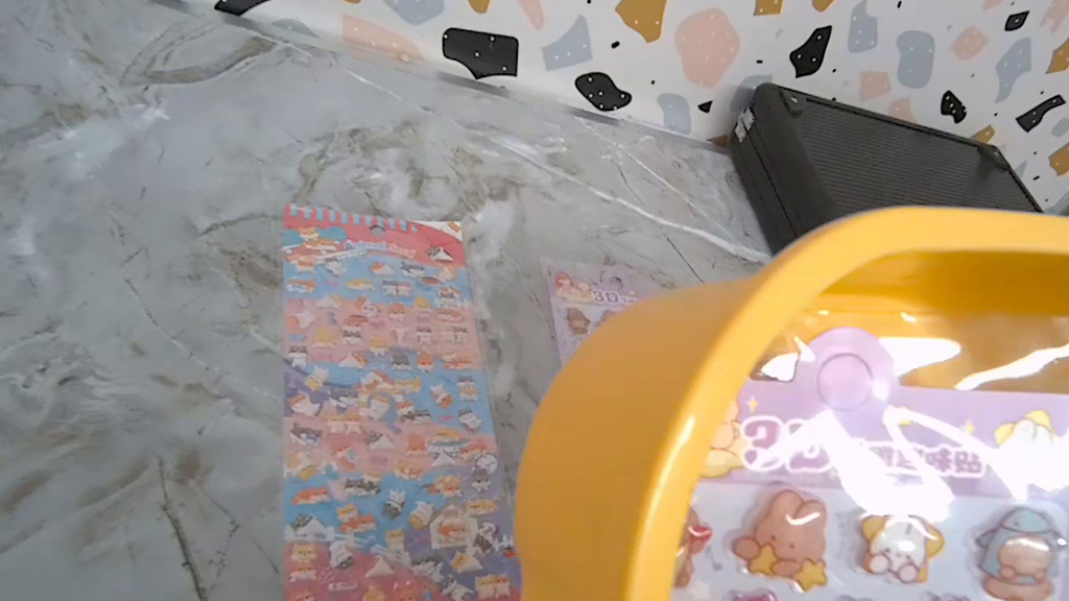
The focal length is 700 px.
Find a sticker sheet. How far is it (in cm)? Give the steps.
Position in the image: (396, 536)
Edges: (284, 422), (492, 420)
Apparent size = √((492 − 284)² + (422 − 420)²) = 208 px
Actual size ≈ 9.2 cm
Distance from the camera = focal length × actual size ÷ apparent size = 700 × 9.2 ÷ 208 = 31.0 cm
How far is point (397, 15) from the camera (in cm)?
48.1
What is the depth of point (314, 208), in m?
0.375
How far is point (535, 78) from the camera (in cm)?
54.0
